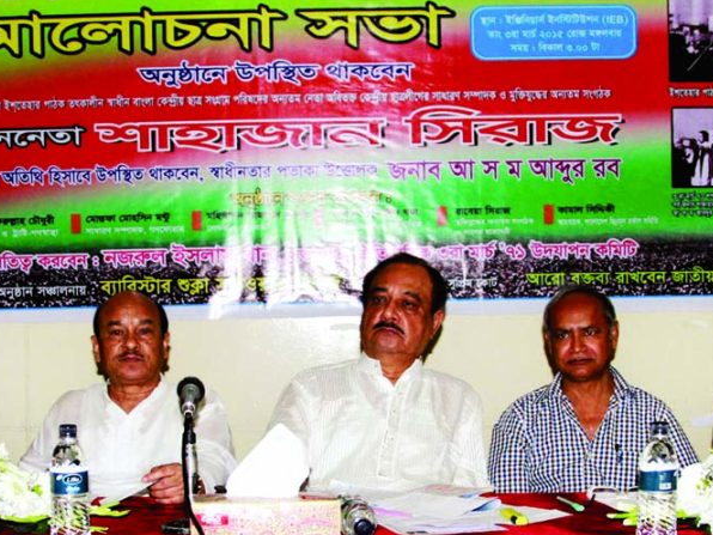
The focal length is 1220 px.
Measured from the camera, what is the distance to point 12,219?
16.3ft

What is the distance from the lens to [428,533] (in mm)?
2902

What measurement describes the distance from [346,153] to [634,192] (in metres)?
1.18

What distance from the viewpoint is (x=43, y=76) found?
4.98 meters

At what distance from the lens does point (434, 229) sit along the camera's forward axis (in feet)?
16.4

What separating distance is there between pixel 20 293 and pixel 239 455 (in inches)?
44.1

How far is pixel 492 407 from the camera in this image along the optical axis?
5.09 meters

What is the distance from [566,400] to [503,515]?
4.17 ft

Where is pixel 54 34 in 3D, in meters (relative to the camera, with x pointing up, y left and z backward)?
(0.96, 1.24, -4.97)

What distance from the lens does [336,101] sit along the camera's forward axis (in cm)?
501

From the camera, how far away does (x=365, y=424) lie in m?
4.30

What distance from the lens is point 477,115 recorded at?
16.5 feet

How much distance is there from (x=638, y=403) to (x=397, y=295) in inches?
36.1

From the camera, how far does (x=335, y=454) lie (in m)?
4.27

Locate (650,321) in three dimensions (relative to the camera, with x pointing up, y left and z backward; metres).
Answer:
(-0.22, -1.21, -5.09)

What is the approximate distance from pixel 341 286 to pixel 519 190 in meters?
0.83

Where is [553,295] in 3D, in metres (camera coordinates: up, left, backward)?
(-0.11, -0.80, -5.01)

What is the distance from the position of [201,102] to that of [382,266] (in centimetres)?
111
